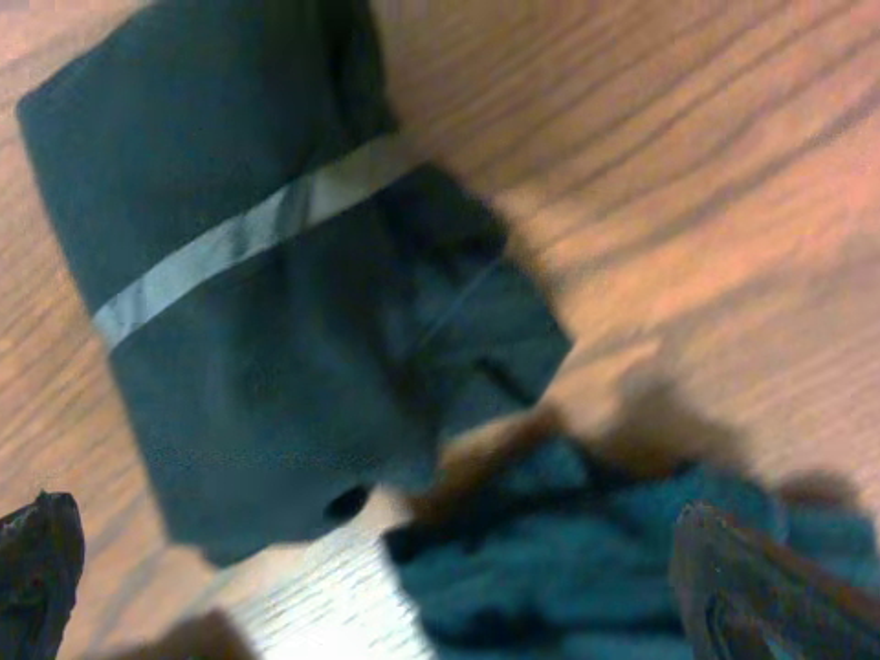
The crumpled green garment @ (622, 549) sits 0.12 m from the gripper's fingertips.
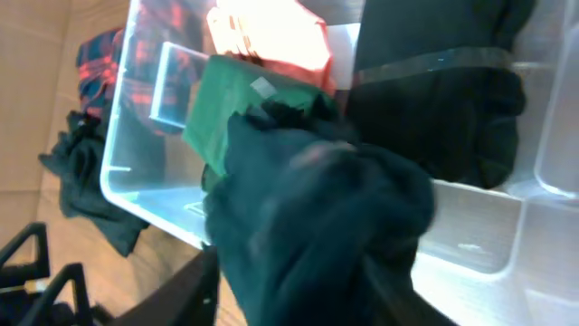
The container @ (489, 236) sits 0.22 m from the gripper's fingertips.
